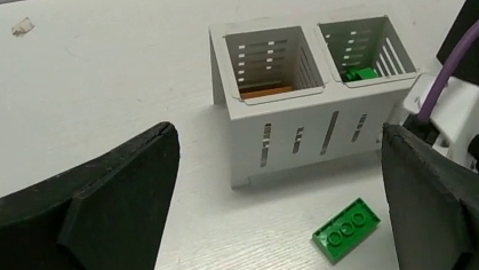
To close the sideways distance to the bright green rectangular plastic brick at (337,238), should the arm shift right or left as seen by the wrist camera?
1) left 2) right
2
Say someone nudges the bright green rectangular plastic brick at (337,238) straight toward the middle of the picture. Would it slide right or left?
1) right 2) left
2
